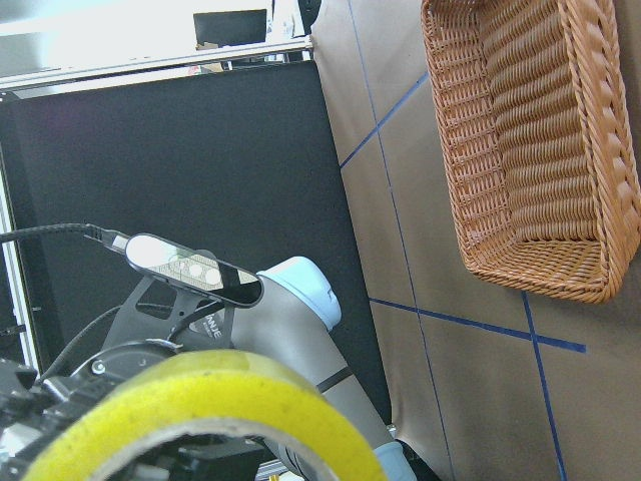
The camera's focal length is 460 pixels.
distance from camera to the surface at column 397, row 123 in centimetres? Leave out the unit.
87.8
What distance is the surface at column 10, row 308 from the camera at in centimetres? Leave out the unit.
118.7
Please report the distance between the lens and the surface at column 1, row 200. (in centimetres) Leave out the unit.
120.2
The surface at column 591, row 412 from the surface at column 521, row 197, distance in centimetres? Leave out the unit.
24.8
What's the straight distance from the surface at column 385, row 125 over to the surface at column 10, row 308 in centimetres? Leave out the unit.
104.4
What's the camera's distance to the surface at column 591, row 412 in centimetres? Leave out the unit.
50.6
